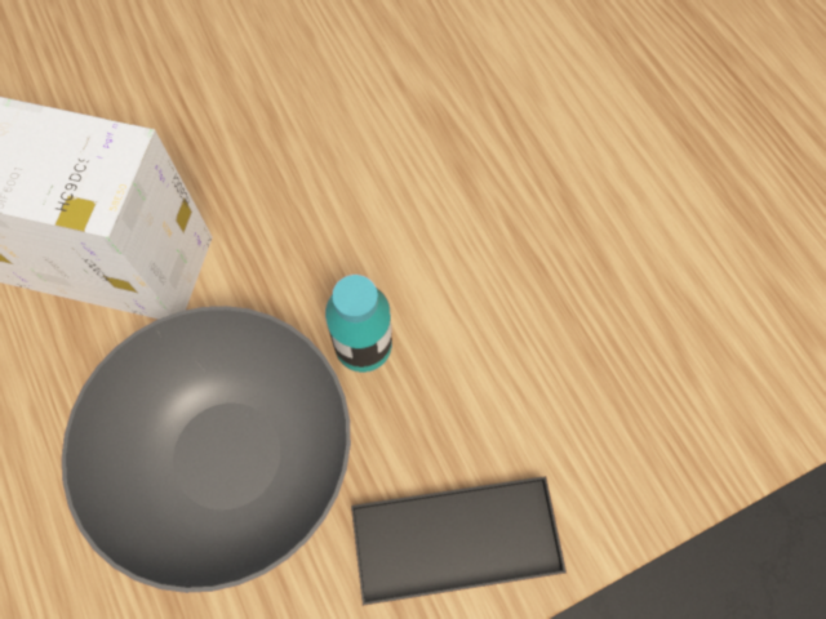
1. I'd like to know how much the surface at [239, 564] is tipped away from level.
58°
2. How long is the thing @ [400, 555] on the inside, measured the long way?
0.141 m
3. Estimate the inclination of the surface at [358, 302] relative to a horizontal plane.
0°
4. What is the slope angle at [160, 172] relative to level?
90°
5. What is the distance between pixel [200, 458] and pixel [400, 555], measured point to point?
0.166 m
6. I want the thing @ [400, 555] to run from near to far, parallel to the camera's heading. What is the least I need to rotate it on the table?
80°
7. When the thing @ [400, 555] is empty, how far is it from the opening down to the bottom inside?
0.011 m
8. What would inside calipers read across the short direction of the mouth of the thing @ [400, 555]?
0.065 m
